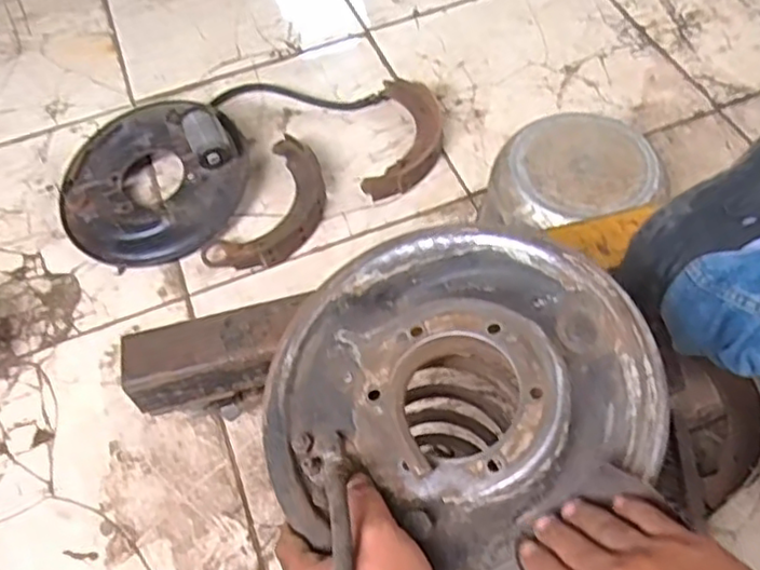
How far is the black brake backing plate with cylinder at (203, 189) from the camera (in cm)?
98.9
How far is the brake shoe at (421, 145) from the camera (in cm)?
102.7
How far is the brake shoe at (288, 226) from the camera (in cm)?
97.1
